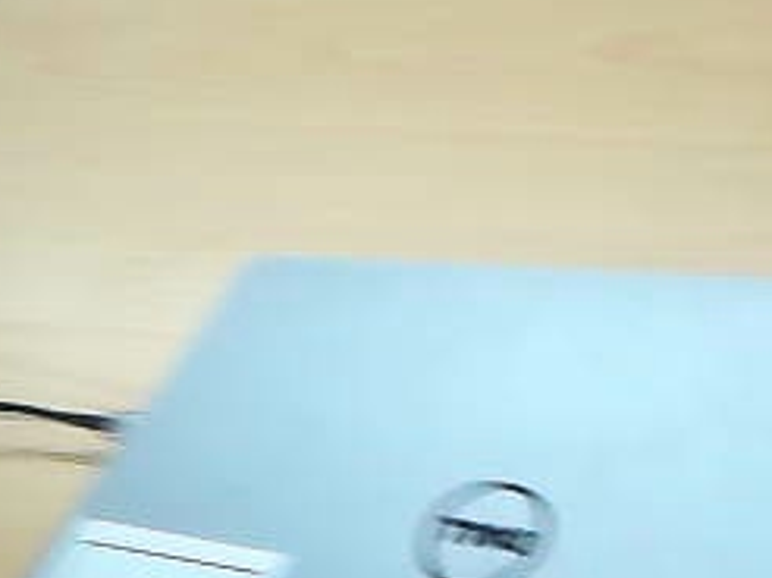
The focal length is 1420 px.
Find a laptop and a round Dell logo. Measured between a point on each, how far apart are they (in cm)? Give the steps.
Laptop: pixel (553, 570), depth ~ 41.6 cm
Round Dell logo: pixel (484, 532), depth ~ 43.5 cm
Difference across the image ~ 2.2 cm
Depth difference = 43.5 - 41.6 = 1.9 cm
Total distance = sqrt(difference across the image**2 + depth difference**2) = sqrt(2.2**2 + 1.9**2) = 2.9 cm
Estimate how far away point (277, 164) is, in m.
0.66
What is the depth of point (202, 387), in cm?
52.7
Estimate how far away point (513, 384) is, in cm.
47.5
